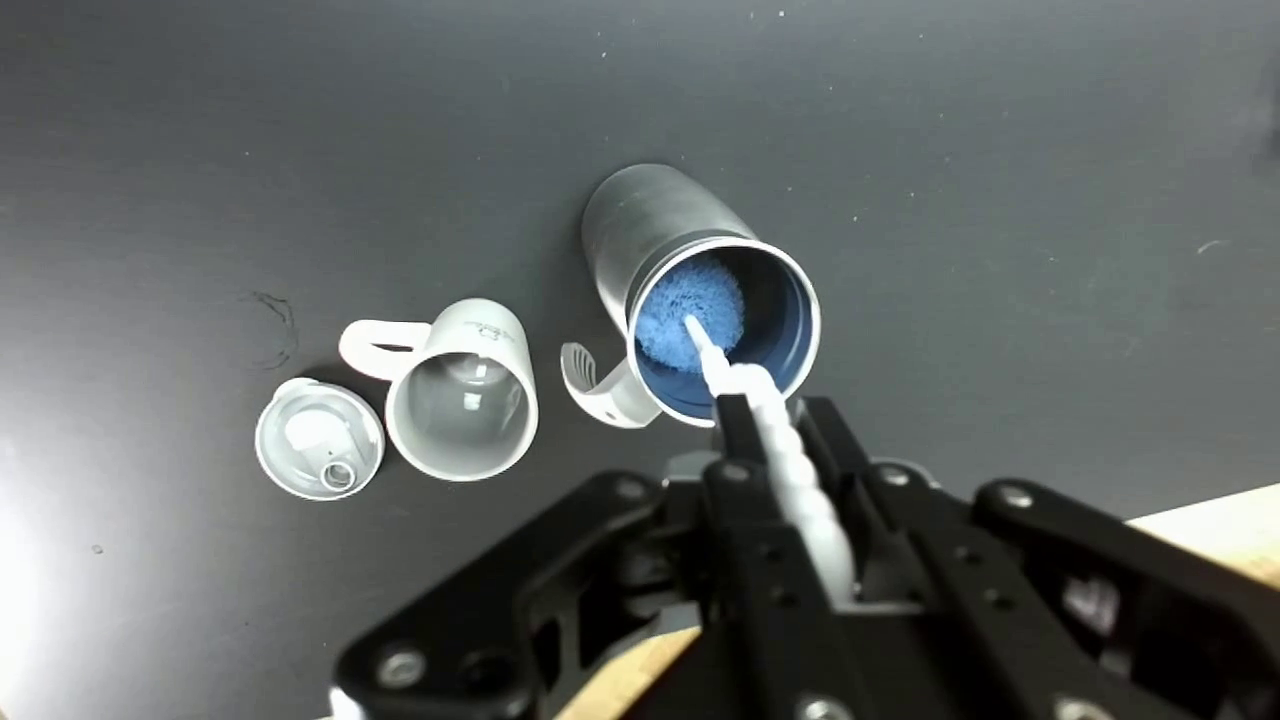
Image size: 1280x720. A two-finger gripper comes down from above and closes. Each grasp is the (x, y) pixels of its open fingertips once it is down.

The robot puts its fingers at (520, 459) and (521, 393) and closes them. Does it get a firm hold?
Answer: No

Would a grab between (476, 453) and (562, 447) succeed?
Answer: No

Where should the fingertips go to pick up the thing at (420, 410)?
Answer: [[377, 422], [435, 309]]

